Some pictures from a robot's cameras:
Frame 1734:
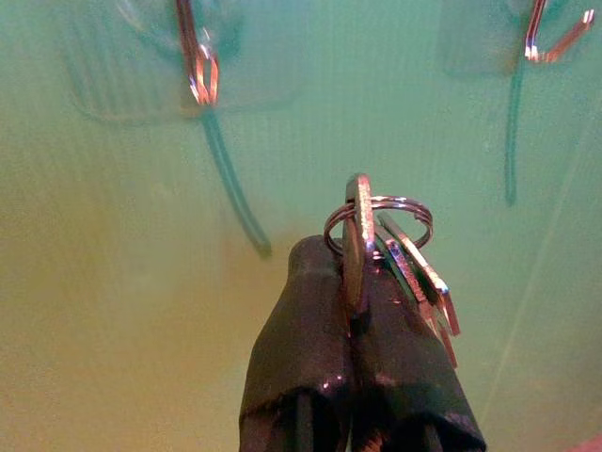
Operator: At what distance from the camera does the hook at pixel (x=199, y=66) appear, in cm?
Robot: 9.0
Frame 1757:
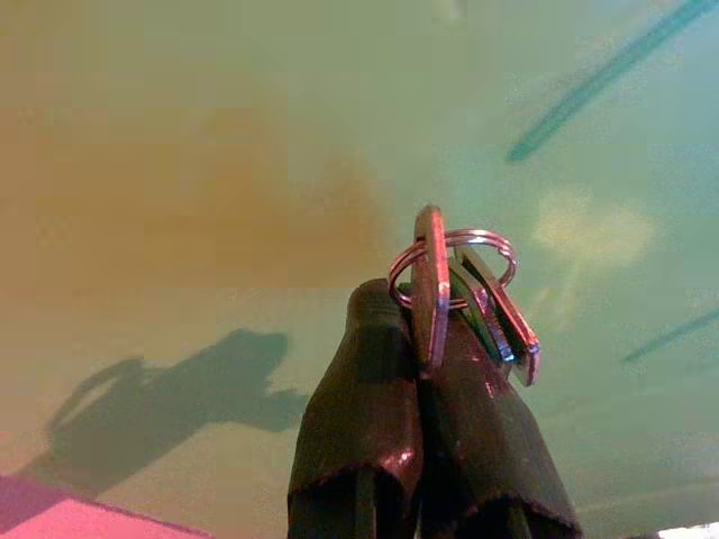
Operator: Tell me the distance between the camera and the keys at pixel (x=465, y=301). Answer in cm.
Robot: 8.3
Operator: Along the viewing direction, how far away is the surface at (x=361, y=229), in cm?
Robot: 10.3
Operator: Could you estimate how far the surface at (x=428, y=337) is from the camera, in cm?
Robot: 7.0
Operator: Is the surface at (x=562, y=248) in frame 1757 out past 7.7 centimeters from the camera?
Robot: Yes
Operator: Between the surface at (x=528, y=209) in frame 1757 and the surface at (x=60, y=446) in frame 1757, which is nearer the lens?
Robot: surface at (x=528, y=209) in frame 1757
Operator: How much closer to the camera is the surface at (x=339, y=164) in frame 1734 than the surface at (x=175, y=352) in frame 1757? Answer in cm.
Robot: 2.3
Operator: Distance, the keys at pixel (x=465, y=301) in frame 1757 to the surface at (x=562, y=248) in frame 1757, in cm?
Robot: 4.8
